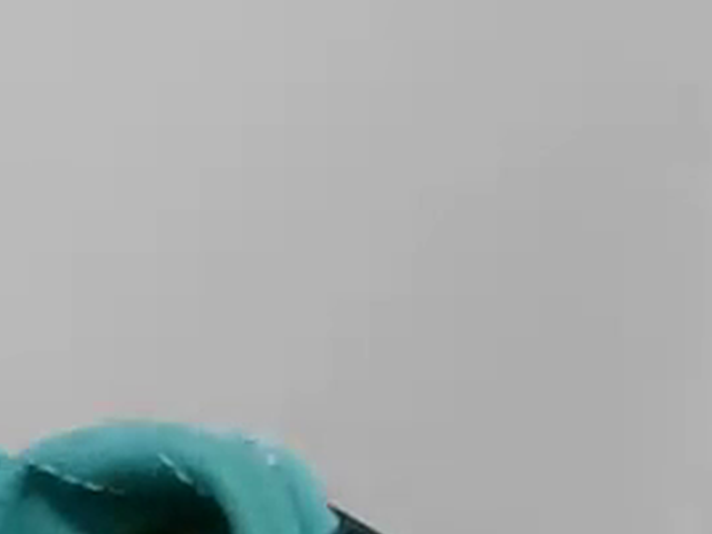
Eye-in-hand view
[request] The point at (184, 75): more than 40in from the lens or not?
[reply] No.
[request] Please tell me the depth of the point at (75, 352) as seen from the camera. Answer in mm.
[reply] 609mm.
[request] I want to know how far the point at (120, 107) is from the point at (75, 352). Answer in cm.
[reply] 12.6cm.
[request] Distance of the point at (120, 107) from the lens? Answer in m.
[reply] 0.600m.
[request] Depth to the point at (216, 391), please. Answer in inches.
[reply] 25.1in.
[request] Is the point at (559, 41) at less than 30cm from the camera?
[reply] No.
